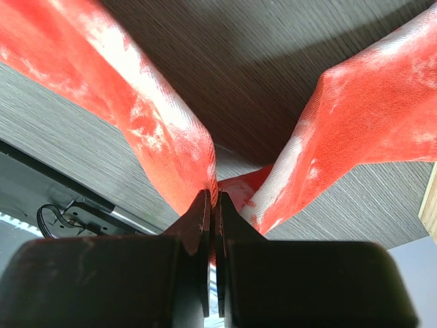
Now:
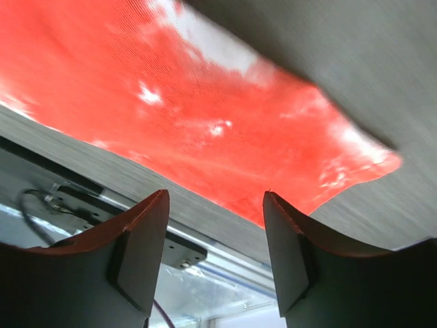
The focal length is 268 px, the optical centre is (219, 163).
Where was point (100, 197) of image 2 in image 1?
[112, 213]
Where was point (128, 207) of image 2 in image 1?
[134, 222]
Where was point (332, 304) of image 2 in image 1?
on the gripper
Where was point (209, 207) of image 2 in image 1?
hidden
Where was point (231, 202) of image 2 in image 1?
hidden
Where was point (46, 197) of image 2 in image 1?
[62, 212]
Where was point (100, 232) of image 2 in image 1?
on the gripper
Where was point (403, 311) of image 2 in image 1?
on the gripper
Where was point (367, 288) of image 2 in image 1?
on the gripper
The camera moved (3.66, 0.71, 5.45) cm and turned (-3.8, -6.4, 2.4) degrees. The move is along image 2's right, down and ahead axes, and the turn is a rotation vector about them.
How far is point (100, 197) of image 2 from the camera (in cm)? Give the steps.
Same point in image 1: (112, 213)
Lens distortion: small
Corrected for the turn = (112, 213) rotated by (3.8, 6.4, -2.4) degrees = (148, 197)
Shift in x = 148 − 100 = 48 px
Pixels from centre = 148 − 219 = -71 px
Depth = (focal length × move right − pixels from centre × move ahead) / shift = (268 × 3.66 − (-71) × 5.45) / 48 = (980.88 − (-386.95)) / 48 = 1367.83 / 48 = 28.5 cm
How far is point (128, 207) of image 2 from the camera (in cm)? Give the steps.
Same point in image 1: (134, 222)
Lens distortion: small
Corrected for the turn = (134, 222) rotated by (3.8, 6.4, -2.4) degrees = (169, 205)
Shift in x = 169 − 128 = 41 px
Pixels from centre = 169 − 219 = -50 px
Depth = (focal length × move right − pixels from centre × move ahead) / shift = (268 × 3.66 − (-50) × 5.45) / 41 = (980.88 − (-272.5)) / 41 = 1253.38 / 41 = 30.6 cm
